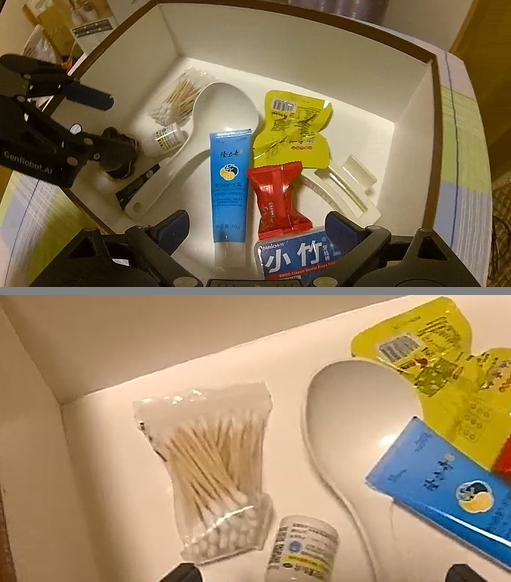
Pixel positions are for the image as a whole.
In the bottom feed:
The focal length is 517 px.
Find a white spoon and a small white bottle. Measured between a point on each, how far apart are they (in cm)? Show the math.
White spoon: pixel (349, 422), depth ≈ 25.7 cm
Small white bottle: pixel (301, 572), depth ≈ 21.9 cm
Difference in the image plane ≈ 7.0 cm
Depth difference = 25.7 − 21.9 = 3.8 cm
Distance = √(difference in the image plane² + depth difference²) = √(7.0² + 3.8²) = 8.0 cm
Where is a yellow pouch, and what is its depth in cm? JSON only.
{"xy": [445, 360], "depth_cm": 29.2}
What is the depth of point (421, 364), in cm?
29.6
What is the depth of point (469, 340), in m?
0.314
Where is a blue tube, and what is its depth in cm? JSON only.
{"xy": [473, 508], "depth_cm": 24.4}
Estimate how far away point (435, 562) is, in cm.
25.0
